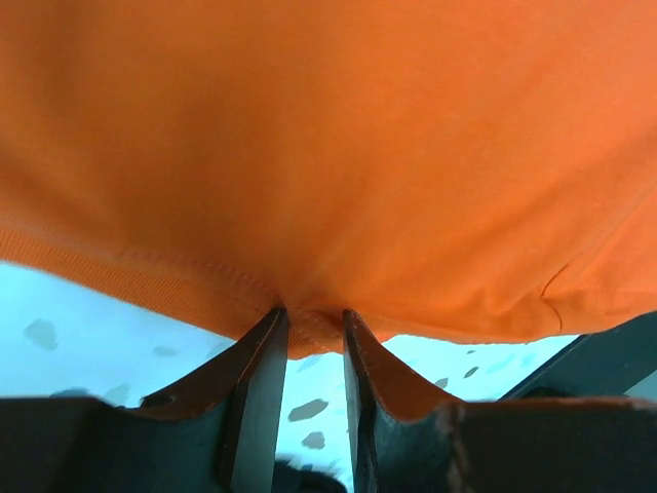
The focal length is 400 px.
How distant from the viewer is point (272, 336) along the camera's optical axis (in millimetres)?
113

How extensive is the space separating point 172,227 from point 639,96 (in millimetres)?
158

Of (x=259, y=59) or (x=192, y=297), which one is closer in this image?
(x=259, y=59)

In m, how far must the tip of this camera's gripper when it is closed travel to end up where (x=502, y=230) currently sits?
0.080

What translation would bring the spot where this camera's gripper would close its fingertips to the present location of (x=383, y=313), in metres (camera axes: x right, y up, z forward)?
(0.028, -0.001, 0.014)

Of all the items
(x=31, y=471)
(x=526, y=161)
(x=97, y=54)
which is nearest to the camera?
(x=31, y=471)

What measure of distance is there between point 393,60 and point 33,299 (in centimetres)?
12.1

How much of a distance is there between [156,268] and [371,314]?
0.269 feet

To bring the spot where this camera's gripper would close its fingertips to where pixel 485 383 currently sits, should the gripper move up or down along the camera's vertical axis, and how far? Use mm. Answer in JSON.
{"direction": "down", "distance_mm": 55}

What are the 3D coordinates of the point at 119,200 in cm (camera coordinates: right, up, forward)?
(-5.7, 1.3, 10.5)

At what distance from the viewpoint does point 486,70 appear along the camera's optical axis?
11.3cm

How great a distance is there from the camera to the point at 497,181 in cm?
14.0

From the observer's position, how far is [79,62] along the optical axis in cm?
8.5

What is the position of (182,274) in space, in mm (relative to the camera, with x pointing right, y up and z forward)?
(-47, -8, 123)

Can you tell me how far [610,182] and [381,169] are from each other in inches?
3.93

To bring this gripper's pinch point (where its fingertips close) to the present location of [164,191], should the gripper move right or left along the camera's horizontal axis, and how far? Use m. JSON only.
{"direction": "left", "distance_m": 0.038}

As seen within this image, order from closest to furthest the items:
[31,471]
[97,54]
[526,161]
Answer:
[31,471] → [97,54] → [526,161]

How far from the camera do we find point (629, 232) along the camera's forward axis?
0.593 feet

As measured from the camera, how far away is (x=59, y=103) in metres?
0.088

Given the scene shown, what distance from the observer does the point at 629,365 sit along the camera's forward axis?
0.269 metres

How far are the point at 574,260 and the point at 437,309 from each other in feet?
0.225

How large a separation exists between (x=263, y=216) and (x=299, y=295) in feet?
0.120

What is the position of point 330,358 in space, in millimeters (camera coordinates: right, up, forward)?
(-2, -48, 175)

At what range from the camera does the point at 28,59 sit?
8.2 cm

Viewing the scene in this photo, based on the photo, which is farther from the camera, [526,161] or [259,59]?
[526,161]

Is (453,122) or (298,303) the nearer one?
(453,122)

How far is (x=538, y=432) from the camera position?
0.032 meters
